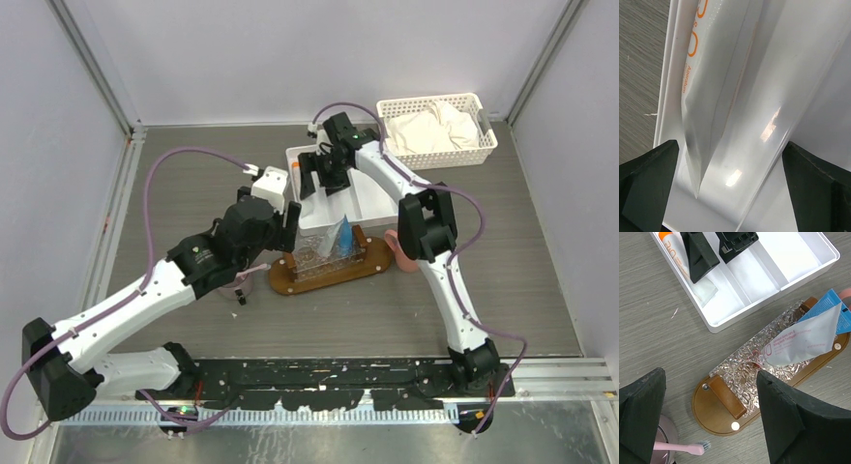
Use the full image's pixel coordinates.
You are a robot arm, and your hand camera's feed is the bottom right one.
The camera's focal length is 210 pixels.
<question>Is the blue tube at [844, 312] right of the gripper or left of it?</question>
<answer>Right, no doubt.</answer>
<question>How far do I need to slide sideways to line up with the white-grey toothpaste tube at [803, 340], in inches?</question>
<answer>Just about 3.6 in right.</answer>
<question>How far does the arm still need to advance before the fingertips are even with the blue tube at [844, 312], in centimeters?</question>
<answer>7.0 cm ahead.</answer>
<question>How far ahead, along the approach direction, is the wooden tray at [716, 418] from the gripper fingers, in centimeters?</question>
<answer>4.6 cm from the fingertips.</answer>
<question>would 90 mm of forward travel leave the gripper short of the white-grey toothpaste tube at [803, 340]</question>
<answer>No</answer>
